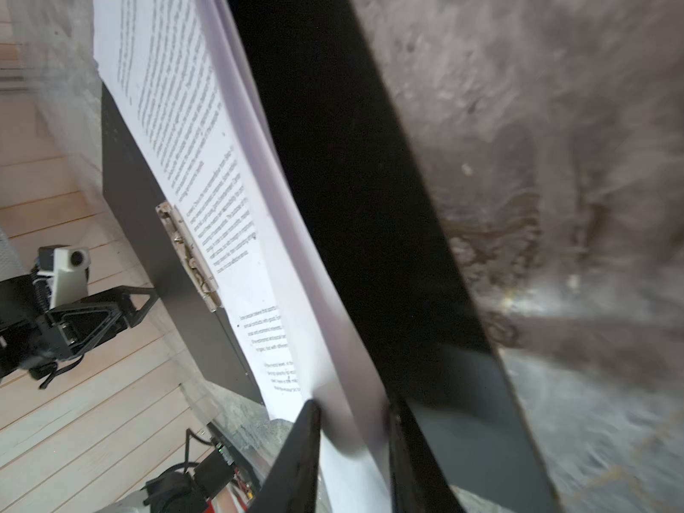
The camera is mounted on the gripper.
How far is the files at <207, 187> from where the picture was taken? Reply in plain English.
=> The files at <207, 187> is at a depth of 17.2 centimetres.
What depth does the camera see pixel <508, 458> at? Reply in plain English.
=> The z-distance from the camera to pixel <508, 458> is 10.6 centimetres.
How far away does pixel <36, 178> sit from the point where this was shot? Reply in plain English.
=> From the viewpoint of this photo, pixel <36, 178> is 61.9 centimetres away.
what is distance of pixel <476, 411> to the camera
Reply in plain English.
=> Pixel <476, 411> has a depth from the camera of 10.8 centimetres.
